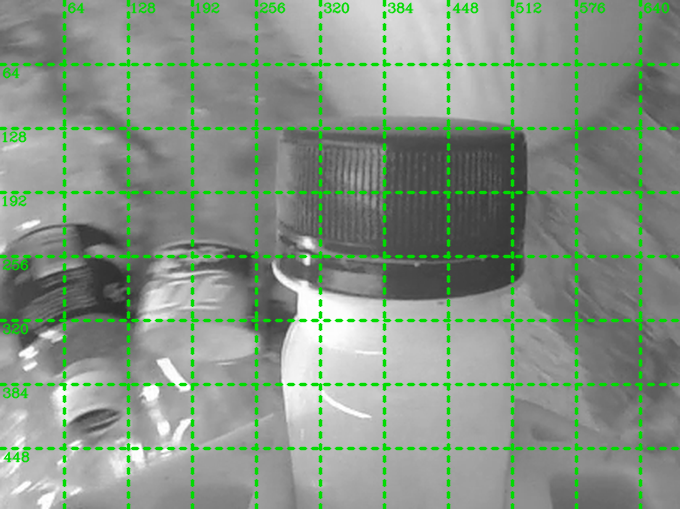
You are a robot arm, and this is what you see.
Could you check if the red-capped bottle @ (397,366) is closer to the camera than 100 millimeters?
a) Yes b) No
a) Yes
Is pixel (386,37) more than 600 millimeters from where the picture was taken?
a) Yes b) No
b) No
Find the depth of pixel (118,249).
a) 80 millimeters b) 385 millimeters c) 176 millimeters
b) 385 millimeters
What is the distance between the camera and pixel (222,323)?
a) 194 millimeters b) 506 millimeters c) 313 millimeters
c) 313 millimeters
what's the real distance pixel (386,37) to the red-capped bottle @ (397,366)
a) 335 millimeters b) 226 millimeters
b) 226 millimeters
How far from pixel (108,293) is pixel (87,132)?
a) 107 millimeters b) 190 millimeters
b) 190 millimeters
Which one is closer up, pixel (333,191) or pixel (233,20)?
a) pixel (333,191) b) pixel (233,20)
a) pixel (333,191)
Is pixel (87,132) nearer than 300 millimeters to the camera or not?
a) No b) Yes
a) No
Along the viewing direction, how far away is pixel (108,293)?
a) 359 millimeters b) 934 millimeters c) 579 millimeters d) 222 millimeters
a) 359 millimeters
